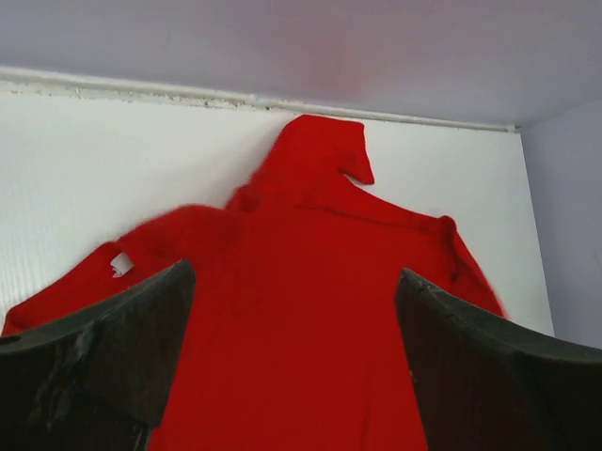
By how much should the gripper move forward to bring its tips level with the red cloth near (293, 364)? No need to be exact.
7 cm.
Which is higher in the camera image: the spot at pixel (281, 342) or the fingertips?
The fingertips.
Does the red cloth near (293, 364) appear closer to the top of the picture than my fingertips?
No.
